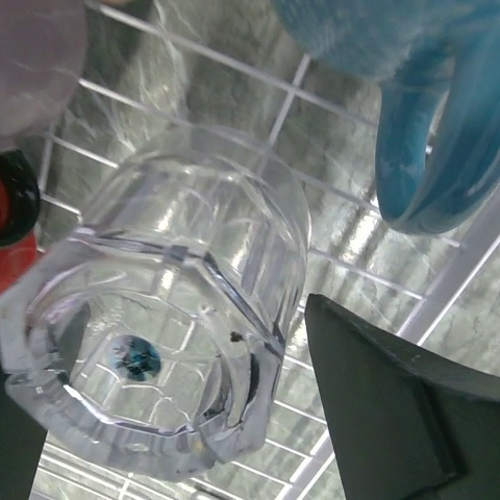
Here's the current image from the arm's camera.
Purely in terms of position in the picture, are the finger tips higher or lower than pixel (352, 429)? higher
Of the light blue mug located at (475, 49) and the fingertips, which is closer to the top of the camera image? the light blue mug located at (475, 49)
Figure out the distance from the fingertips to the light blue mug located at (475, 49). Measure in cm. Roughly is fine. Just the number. 11
